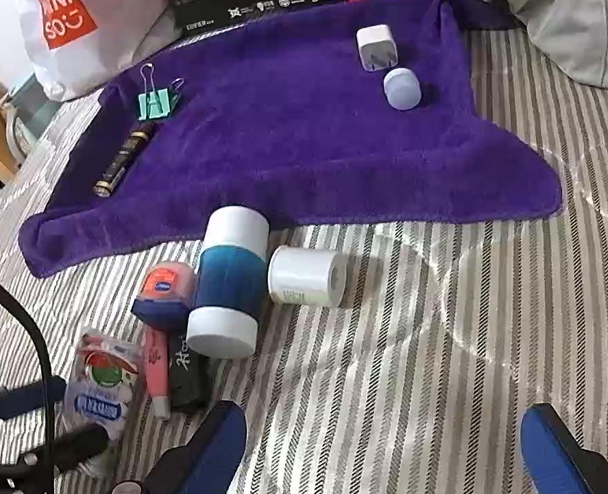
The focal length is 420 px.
Of the surface at column 444, row 42 and the surface at column 446, row 344, the lower depth value goes to the surface at column 446, row 344.
The surface at column 234, row 177 appears at a camera distance of 9.3 inches.
The distance from the camera to the surface at column 316, row 111 is 11.8 inches.
The camera's distance to the surface at column 379, row 110 comes out to 10.9 inches.
From the camera's viewpoint, the farther of the surface at column 100, row 433 and the surface at column 510, row 75 is the surface at column 510, row 75.
